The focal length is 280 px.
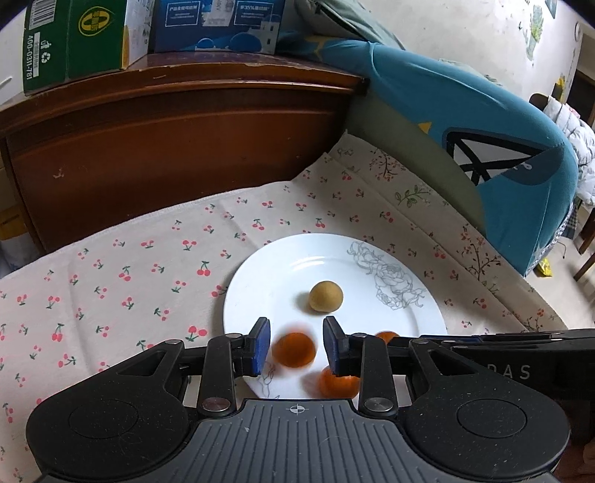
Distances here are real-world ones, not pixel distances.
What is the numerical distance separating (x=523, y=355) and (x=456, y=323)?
0.206 meters

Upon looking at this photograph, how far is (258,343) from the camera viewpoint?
4.47 inches

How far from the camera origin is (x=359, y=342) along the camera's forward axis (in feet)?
0.347

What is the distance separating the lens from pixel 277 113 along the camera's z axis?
318 millimetres

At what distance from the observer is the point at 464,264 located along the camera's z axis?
0.279 metres

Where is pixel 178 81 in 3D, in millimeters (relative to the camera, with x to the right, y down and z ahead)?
(-118, -172, 216)

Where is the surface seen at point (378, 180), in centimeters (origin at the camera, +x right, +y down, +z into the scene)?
(10.3, -9.7, 33.5)

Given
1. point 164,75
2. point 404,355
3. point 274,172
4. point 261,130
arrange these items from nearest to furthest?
point 404,355, point 164,75, point 261,130, point 274,172

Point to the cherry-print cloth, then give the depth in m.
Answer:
[130, 275], 0.226 m

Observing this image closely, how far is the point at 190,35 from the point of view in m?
0.358

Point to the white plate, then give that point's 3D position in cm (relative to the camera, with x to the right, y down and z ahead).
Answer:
[428, 316], at (12.9, 6.0, 25.0)

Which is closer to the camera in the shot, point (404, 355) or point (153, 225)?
point (404, 355)

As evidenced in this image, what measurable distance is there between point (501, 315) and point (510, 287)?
0.125 feet

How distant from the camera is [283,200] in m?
0.355

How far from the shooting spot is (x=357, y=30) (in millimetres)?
332

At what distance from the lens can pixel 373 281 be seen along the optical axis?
0.279 metres

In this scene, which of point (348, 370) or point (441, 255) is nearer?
point (348, 370)

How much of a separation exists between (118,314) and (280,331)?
140 mm

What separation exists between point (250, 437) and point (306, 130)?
0.377 metres
